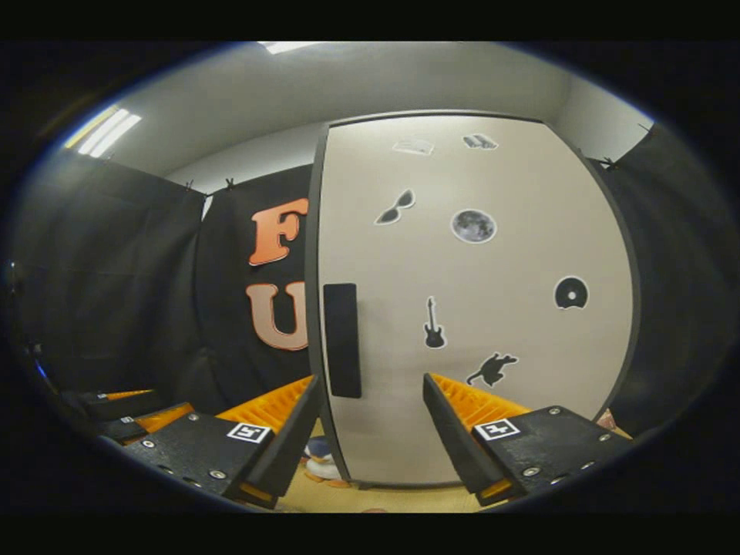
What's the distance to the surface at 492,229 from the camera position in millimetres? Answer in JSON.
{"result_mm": 188}
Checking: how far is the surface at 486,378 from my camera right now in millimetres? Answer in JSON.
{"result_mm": 164}
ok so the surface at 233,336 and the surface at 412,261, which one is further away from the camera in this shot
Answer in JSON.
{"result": "surface at 233,336"}
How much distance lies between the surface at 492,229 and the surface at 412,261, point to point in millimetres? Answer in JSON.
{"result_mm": 78}
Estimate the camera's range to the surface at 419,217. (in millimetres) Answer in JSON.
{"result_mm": 199}
